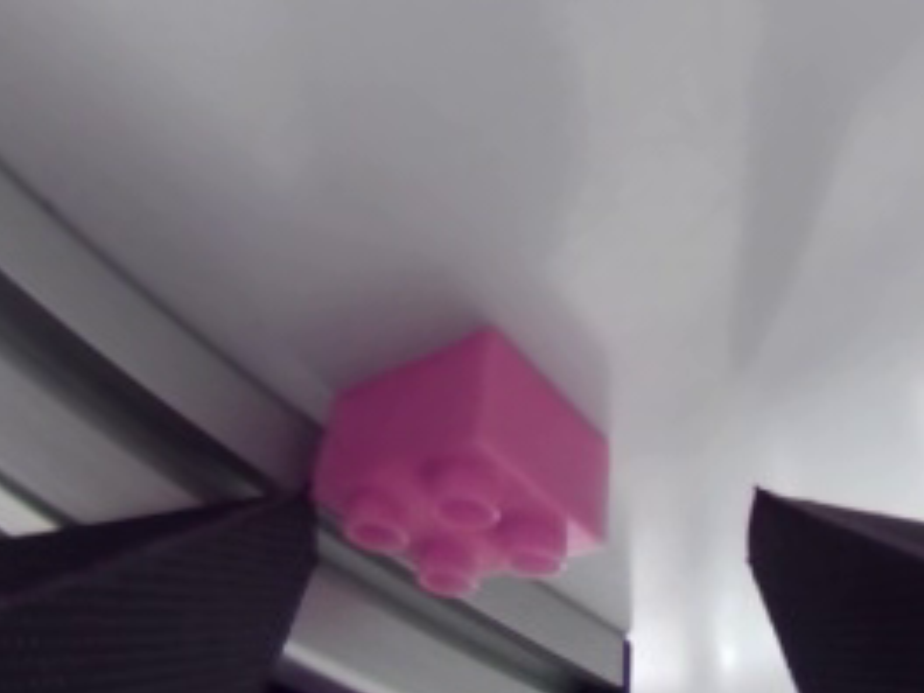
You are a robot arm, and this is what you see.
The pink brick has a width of 1.5 inches.
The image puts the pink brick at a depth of 3.9 inches.
